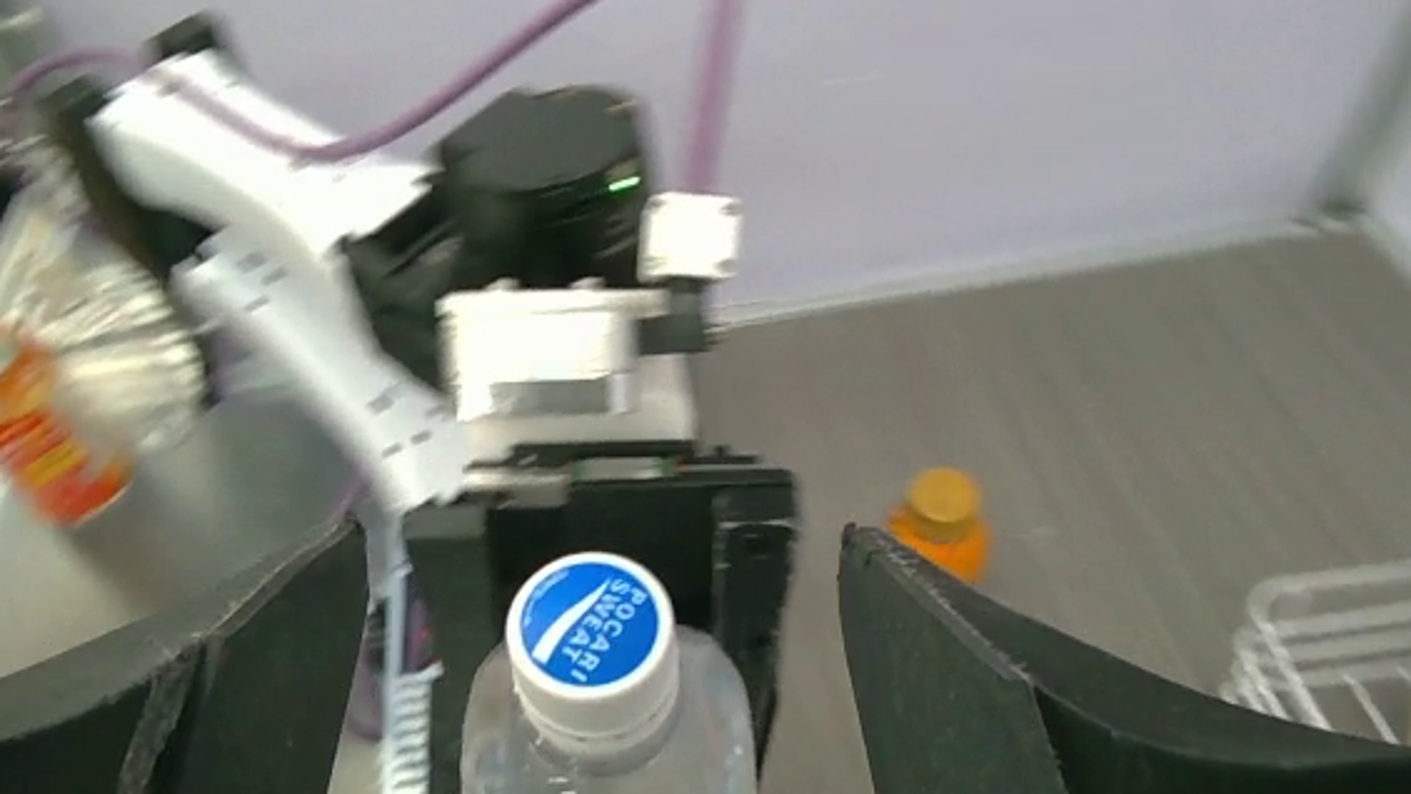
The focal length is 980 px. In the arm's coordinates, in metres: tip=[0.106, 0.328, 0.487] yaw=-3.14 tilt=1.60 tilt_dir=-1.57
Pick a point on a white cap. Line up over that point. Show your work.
White cap: at (593, 647)
Where the gripper would land: (614, 621)
Error right in the picture ≈ -0.003 m
Error up in the picture ≈ -0.004 m
Picture right, in the arm's axes = (cos(yaw), sin(yaw)) = (cos(-3.14), sin(-3.14)) = (-1.000, -0.002)
Picture up, in the arm's axes = (-sin(yaw), cos(yaw)) = (0.002, -1.000)
Move = error right × picture right + error up × picture up = -0.003 × (-1.000, -0.002) + (-0.004) × (0.002, -1.000) = (0.003, 0.004) m
Goal = tip + move = (0.106, 0.328) + (0.003, 0.004) = (0.109, 0.332) m
Distance to move = √(0.003² + 0.004²) = 0.005 m
Lined up before the move (within 0.02 m)? 0.005 < 0.02, so yes
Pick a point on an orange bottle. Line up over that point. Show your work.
Orange bottle: at (937, 523)
Where the gripper would land: (614, 621)
Error right in the picture ≈ 0.148 m
Error up in the picture ≈ 0.243 m
Picture right, in the arm's axes = (cos(yaw), sin(yaw)) = (cos(-3.14), sin(-3.14)) = (-1.000, -0.002)
Picture up, in the arm's axes = (-sin(yaw), cos(yaw)) = (0.002, -1.000)
Move = error right × picture right + error up × picture up = 0.148 × (-1.000, -0.002) + 0.243 × (0.002, -1.000) = (-0.148, -0.243) m
Goal = tip + move = (0.106, 0.328) + (-0.148, -0.243) = (-0.042, 0.085) m
Distance to move = √((-0.148)² + (-0.243)²) = 0.285 m
Lined up before the move (within 0.02 m)? 0.285 ≥ 0.02, so no
